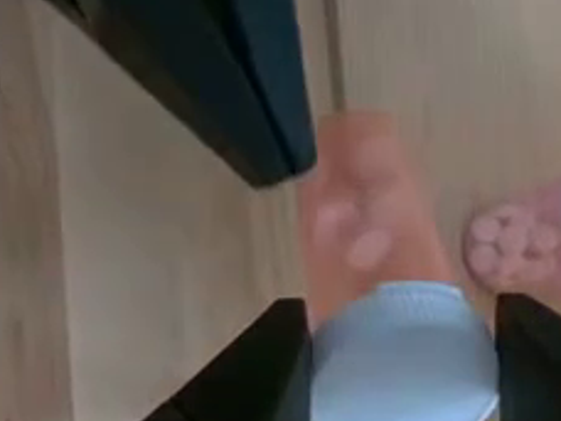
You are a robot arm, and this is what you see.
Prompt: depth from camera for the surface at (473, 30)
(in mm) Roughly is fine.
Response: around 188 millimeters

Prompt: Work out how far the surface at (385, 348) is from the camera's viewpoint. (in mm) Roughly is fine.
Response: around 101 millimeters

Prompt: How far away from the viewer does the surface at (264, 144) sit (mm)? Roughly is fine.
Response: around 135 millimeters

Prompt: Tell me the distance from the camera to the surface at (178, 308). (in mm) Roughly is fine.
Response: around 314 millimeters

